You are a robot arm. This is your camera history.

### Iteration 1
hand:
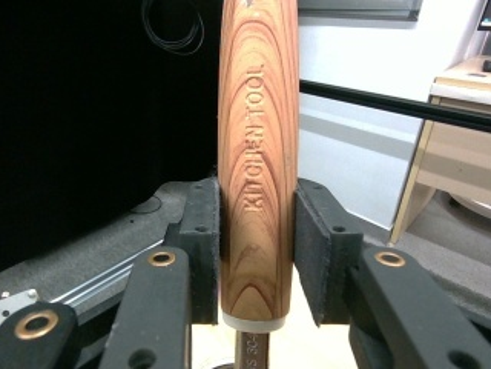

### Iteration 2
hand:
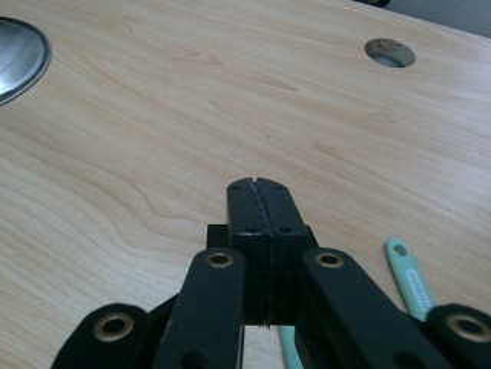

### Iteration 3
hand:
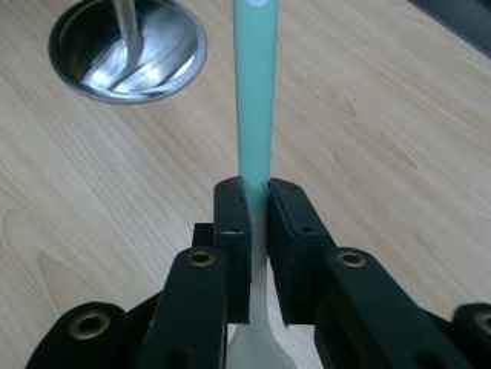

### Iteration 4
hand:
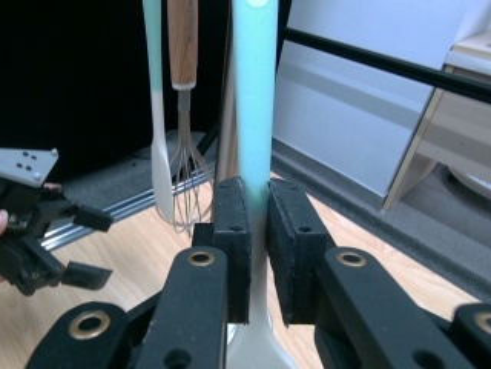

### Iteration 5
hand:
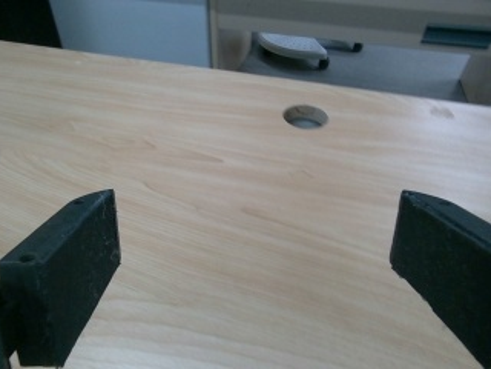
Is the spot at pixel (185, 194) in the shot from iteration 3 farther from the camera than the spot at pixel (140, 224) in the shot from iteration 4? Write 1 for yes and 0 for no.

0

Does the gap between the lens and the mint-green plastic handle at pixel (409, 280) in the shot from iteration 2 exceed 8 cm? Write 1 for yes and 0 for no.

1

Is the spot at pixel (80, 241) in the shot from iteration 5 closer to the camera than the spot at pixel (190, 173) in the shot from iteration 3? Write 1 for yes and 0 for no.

1

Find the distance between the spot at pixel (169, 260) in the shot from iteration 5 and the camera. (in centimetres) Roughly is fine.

23

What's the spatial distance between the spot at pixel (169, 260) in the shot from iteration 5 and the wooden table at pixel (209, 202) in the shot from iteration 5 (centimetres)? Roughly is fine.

6

